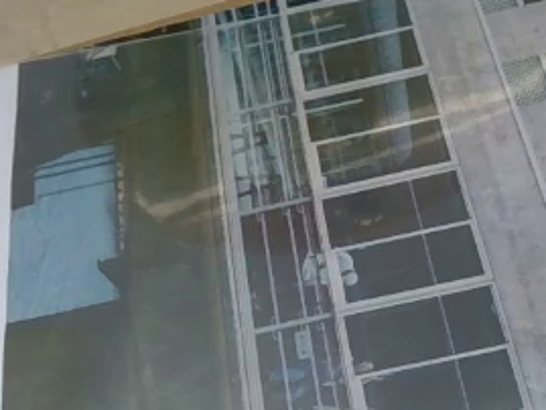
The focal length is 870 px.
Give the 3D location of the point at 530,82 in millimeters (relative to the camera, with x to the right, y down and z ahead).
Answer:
(72, -34, 240)

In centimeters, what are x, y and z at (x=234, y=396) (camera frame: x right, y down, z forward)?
(-0.9, 4.6, 20.5)

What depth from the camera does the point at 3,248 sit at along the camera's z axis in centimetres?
24.9

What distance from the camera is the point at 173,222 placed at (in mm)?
240

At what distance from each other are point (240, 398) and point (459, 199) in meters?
0.07

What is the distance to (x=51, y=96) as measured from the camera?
28.1cm

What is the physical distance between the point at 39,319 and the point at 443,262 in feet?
0.35

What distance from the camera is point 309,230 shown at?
22.8 cm

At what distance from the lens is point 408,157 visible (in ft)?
0.77

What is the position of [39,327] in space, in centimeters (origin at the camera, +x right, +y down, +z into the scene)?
(-6.0, 3.2, 23.0)

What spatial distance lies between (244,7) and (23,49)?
76 mm

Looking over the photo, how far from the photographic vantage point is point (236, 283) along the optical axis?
22.3 centimetres

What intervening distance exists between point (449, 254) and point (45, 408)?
106mm

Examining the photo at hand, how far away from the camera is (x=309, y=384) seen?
202 mm

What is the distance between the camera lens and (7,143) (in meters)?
0.27

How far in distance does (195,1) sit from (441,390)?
0.16 meters

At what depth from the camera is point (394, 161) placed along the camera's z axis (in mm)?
235
